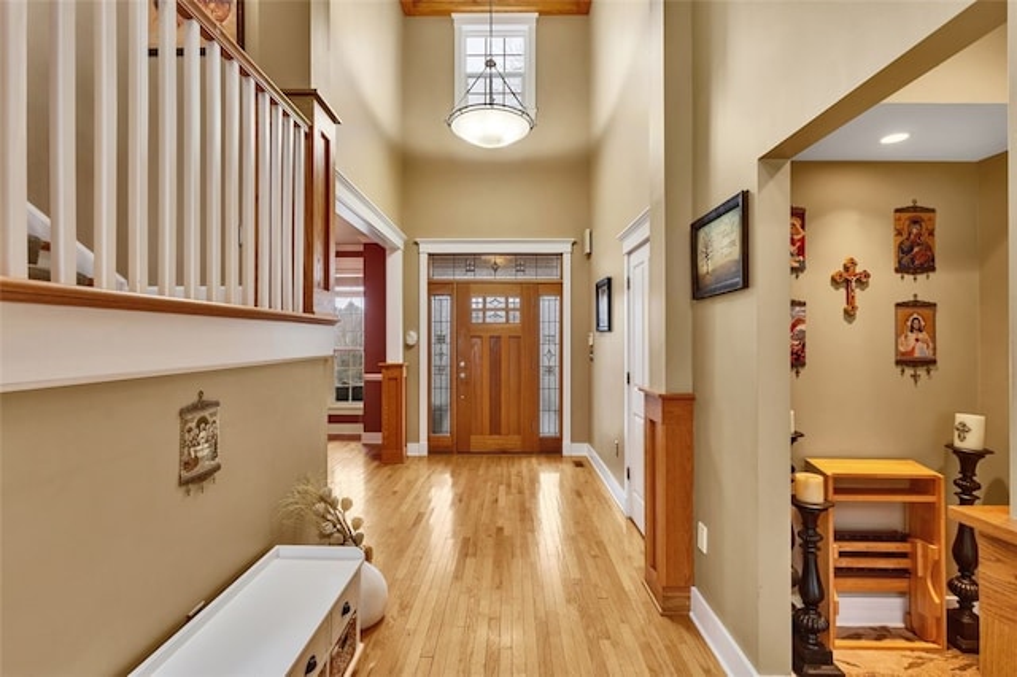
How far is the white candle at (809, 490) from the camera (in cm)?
206.6
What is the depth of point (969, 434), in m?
2.402
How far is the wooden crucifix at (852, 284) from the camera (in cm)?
260.0
